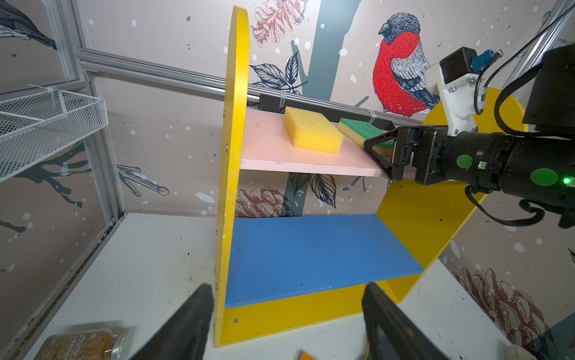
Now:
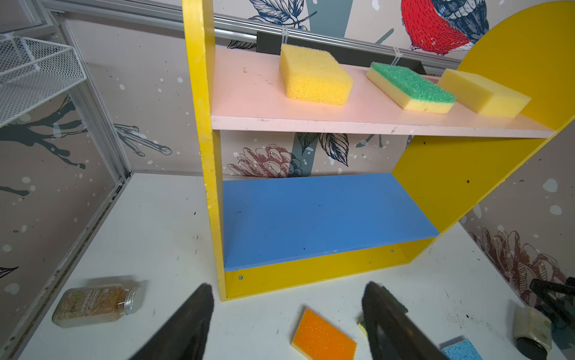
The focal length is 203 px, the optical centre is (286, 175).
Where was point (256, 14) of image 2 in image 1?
[259, 81]
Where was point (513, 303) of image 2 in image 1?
[501, 342]
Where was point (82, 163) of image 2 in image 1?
[80, 201]
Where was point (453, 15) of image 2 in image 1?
[412, 89]
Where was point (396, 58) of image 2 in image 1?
[372, 118]
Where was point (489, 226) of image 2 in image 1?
[468, 265]
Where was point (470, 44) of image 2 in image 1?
[428, 110]
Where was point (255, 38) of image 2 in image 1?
[258, 98]
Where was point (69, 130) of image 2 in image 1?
[76, 169]
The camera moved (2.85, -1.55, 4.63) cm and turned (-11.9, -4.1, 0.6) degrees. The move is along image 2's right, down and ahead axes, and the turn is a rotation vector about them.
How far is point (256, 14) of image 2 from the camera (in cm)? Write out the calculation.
Same point in image 1: (259, 81)
Lens distortion: small, but non-square pixels can throw off triangulation
Estimated depth ≈ 46.3 cm
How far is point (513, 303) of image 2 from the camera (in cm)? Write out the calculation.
Same point in image 1: (501, 342)
Lens distortion: small, but non-square pixels can throw off triangulation
Estimated depth ≈ 54.1 cm
